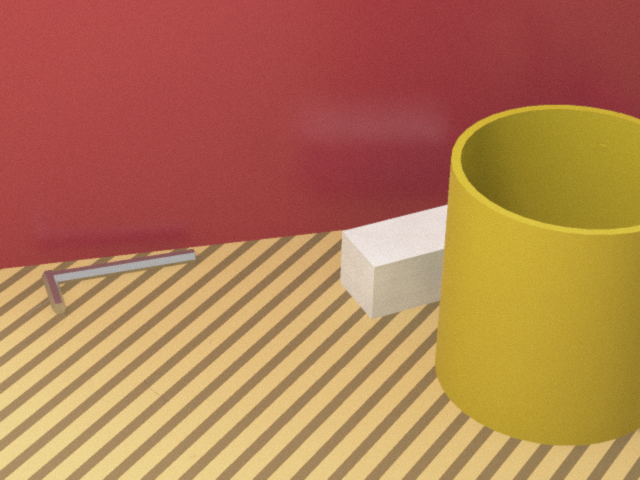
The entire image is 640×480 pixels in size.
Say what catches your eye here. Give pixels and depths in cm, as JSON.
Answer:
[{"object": "mug", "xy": [540, 284], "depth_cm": 50.2}]

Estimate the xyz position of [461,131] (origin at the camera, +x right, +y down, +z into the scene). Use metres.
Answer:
(0.056, -0.043, 0.629)

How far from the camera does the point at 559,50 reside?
0.619 m

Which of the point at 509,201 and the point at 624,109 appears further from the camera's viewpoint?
the point at 624,109

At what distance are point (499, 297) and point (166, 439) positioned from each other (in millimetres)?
120

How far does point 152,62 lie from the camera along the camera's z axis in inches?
22.85

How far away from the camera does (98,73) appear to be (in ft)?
1.895

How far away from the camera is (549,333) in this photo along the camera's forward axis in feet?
1.675

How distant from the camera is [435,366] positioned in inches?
22.38

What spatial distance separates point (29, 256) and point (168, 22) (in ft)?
0.358

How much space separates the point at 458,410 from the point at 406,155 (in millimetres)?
122

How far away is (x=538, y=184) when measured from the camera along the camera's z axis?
0.571 metres

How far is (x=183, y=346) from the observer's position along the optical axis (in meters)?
0.575

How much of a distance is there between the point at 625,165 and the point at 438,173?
0.099m

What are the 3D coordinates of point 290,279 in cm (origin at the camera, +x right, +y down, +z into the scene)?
(-1.1, 1.5, 61.2)

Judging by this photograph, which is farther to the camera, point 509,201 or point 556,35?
point 556,35

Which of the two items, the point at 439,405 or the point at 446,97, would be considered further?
the point at 446,97

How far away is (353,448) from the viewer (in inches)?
20.92
